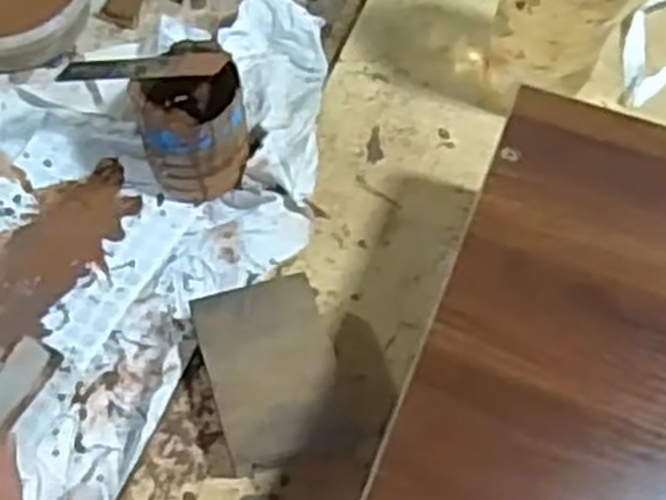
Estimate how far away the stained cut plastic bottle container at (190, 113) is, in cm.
58.3
